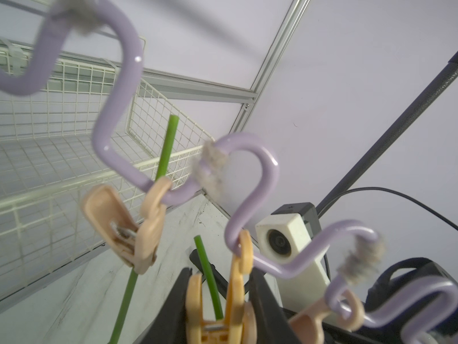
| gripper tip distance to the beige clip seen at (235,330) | 2.4 cm. |
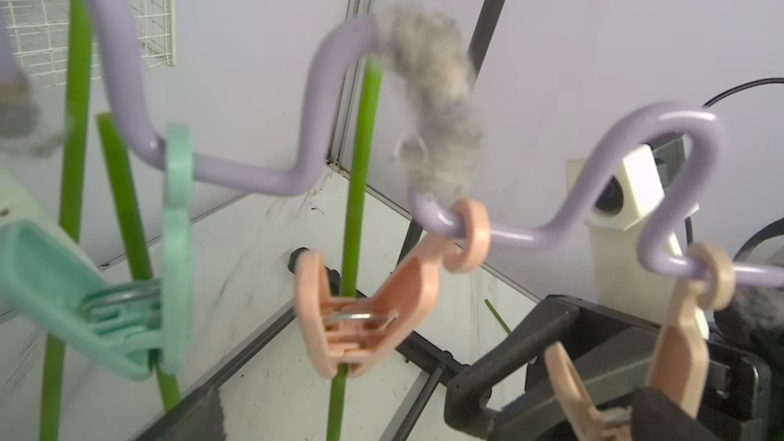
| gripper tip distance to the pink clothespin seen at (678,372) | 6.4 cm. |
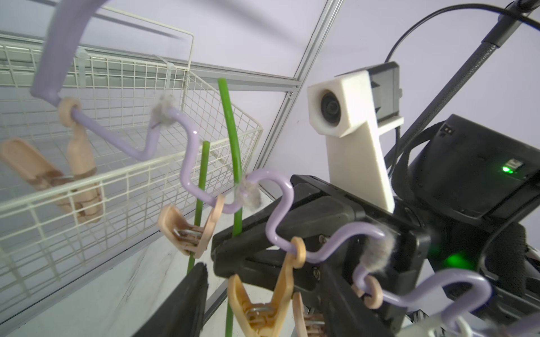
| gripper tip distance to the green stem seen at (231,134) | 6.9 cm. |
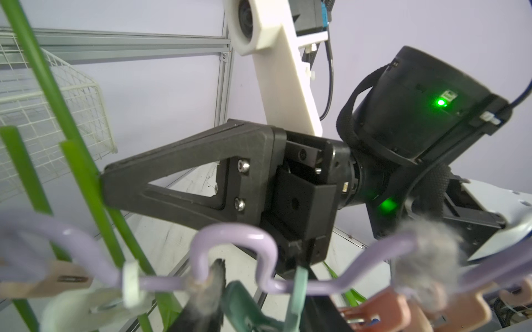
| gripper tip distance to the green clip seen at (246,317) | 2.3 cm. |
